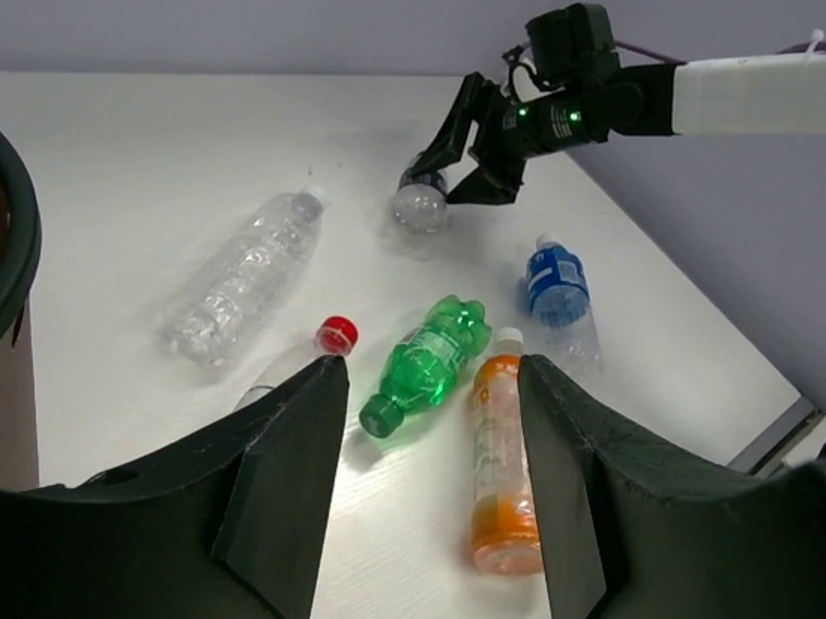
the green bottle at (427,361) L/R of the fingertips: left
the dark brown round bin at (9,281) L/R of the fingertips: left
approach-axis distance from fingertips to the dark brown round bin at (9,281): 3.9 centimeters
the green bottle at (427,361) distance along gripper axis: 17.9 centimeters
